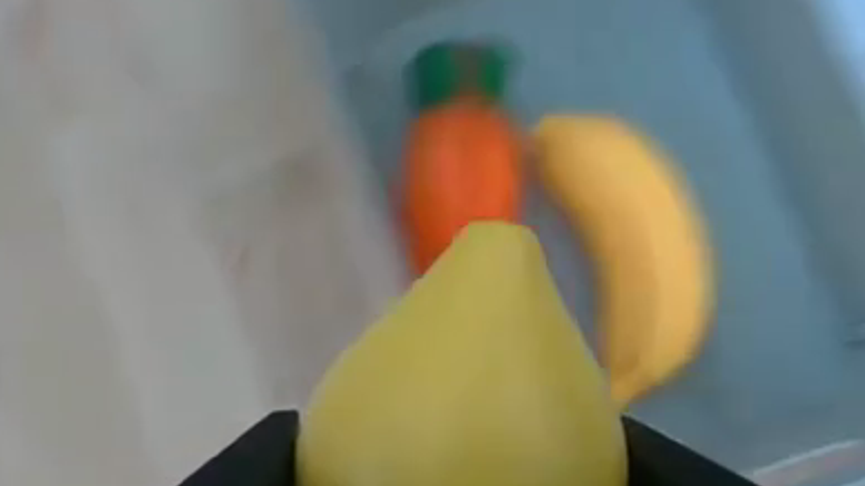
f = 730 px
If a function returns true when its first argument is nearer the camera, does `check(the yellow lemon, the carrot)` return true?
Yes.
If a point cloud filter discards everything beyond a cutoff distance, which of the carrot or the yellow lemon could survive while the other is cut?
The yellow lemon.
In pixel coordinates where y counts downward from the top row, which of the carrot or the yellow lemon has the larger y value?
The yellow lemon.
